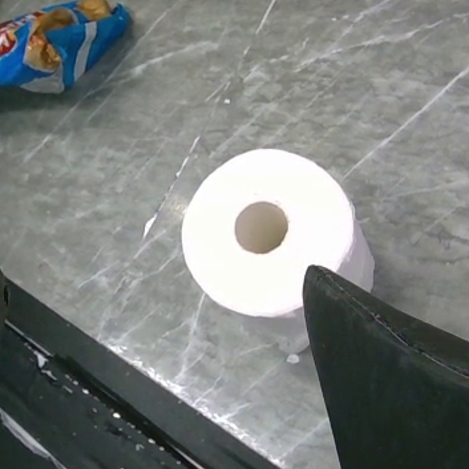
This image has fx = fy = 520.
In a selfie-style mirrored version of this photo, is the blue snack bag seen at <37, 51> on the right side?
Yes

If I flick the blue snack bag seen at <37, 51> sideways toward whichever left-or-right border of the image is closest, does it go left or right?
Left

